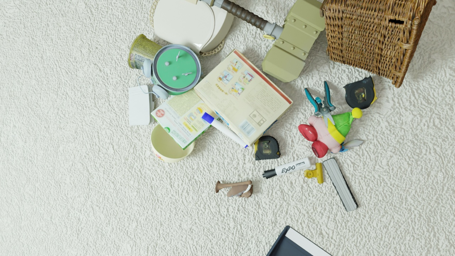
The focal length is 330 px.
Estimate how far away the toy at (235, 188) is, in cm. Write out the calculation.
Endpoints: (215, 189), (253, 189)
Real size ≈ 10.0 cm
Apparent size = 253 - 215 = 38 px
Distance from the camera = focal length · real size / apparent size = 330 · 10.0 / 38 = 86.8 cm
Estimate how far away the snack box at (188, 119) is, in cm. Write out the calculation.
Endpoints: (168, 98), (201, 133)
Real size ≈ 13.0 cm
Apparent size = √((201 - 168)² + (133 - 98)²) = 48 px
Distance from the camera = focal length · real size / apparent size = 330 · 13.0 / 48 = 89.4 cm
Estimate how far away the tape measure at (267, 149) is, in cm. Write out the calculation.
Endpoints: (254, 148), (279, 148)
Real size ≈ 6.5 cm
Apparent size = 279 - 254 = 25 px
Distance from the camera = focal length · real size / apparent size = 330 · 6.5 / 25 = 85.8 cm
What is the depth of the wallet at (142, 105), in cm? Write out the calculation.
Endpoints: (140, 85), (141, 125)
Real size ≈ 11.5 cm
Apparent size = √((141 - 140)² + (125 - 85)²) = 40 px
Distance from the camera = focal length · real size / apparent size = 330 · 11.5 / 40 = 94.9 cm
